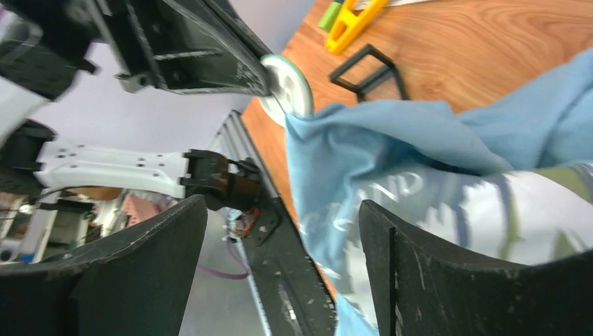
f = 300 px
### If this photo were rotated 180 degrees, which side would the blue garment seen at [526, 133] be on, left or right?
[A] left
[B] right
A

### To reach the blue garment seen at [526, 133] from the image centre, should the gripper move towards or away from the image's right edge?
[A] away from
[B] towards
B

